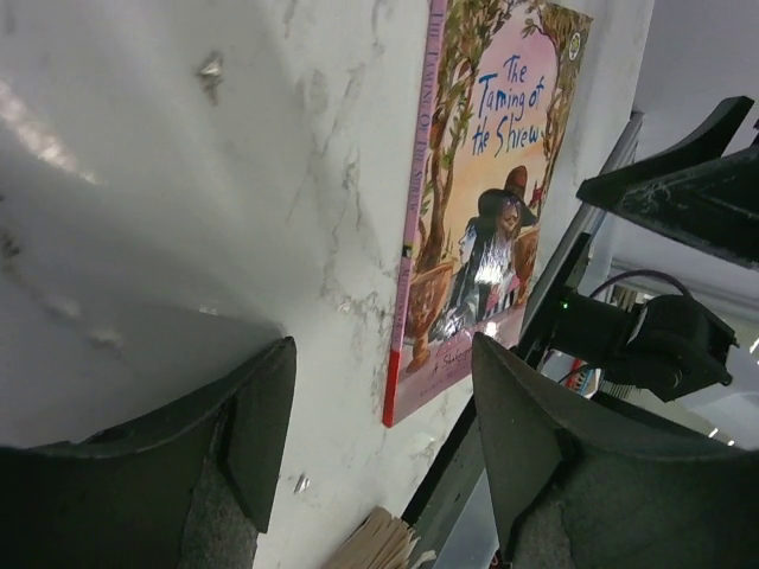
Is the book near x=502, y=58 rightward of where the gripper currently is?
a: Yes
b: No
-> a
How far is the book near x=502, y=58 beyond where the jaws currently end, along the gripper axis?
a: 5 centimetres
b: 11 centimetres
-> b
